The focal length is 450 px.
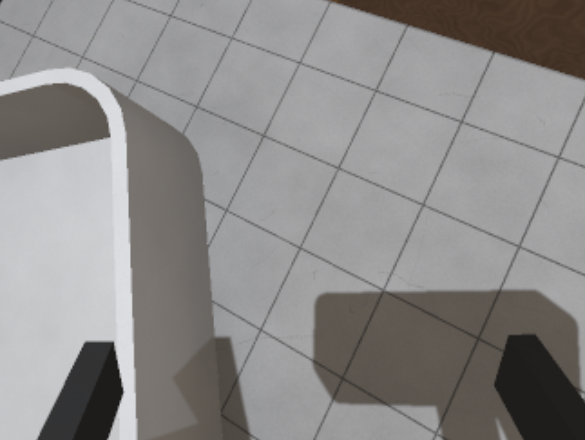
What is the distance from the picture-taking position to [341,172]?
7.70 inches

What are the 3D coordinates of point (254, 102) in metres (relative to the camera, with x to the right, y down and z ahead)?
(-0.018, -0.056, 0.208)

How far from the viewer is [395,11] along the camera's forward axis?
713 mm

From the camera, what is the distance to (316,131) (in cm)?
20.0

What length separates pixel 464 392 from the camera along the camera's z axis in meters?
0.18

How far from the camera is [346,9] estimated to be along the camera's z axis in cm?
20.3

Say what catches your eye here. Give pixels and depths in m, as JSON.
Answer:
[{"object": "bin", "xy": [8, 303], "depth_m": 0.223}]

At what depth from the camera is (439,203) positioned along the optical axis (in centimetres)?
18.5

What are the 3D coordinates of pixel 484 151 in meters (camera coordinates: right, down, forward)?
(0.078, -0.028, 0.183)

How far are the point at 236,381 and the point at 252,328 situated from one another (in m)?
0.02

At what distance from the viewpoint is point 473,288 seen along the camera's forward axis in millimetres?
179

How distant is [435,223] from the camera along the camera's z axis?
0.18 m
